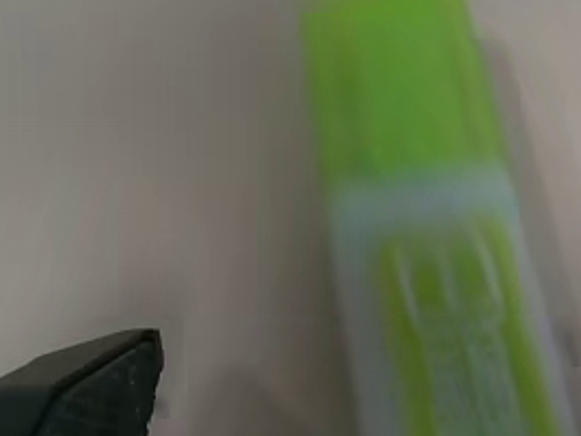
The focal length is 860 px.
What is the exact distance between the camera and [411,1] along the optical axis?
116mm

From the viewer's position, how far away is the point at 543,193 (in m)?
0.12

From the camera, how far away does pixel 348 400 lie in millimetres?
109

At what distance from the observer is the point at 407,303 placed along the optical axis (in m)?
0.10

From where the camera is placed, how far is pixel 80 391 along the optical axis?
0.261 feet

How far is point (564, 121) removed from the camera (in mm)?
121

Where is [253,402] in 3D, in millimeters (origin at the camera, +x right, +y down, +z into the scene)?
(-5, 24, 108)

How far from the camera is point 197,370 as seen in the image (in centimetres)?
11.0

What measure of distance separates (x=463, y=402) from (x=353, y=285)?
0.76 inches

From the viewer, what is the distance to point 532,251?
113 mm

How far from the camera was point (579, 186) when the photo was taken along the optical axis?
0.12m

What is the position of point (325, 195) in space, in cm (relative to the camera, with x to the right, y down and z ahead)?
(0.5, -0.3, 12.1)

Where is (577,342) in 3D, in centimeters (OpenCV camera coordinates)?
(3.7, 1.6, 10.7)
